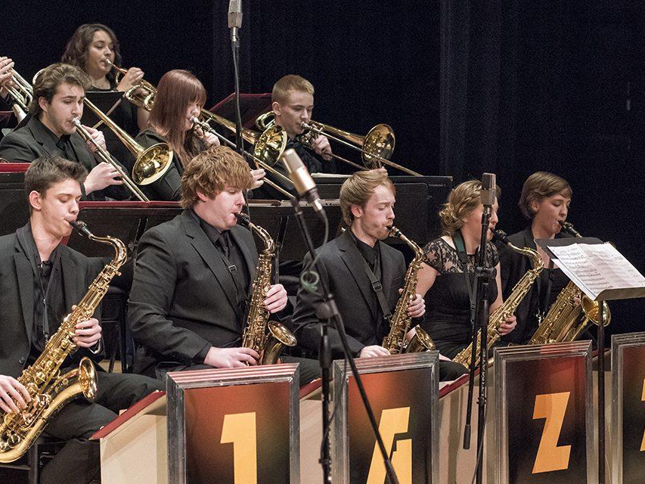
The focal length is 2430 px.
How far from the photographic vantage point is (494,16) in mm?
14300

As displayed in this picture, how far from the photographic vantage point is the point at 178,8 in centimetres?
1539

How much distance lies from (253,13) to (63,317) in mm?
6879

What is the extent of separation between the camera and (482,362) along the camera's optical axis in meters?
8.32

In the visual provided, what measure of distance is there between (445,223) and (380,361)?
3027 mm

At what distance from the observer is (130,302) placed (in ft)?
28.0

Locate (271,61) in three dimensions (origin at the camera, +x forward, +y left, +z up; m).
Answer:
(15.18, 0.32, 1.12)

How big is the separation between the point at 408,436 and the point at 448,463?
0.49 metres

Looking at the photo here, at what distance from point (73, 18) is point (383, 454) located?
28.4ft

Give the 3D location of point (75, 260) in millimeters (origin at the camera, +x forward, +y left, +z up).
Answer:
(8618, 874, -65)

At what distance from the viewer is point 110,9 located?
14966 millimetres

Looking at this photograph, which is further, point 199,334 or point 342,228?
point 342,228

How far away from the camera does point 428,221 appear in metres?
12.0

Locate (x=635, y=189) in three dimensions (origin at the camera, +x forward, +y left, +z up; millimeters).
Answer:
(14006, -1808, 304)

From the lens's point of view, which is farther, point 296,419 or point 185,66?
point 185,66

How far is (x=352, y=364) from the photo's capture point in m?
6.34

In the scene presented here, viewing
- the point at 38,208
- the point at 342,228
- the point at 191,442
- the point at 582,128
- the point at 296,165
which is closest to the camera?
the point at 296,165

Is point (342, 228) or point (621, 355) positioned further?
point (342, 228)

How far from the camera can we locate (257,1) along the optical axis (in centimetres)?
1508

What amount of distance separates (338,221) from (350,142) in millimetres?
2767

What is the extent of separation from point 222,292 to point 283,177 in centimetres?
291

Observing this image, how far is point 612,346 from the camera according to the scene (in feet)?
30.3

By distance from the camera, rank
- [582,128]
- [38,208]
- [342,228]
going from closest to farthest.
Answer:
[38,208] < [342,228] < [582,128]
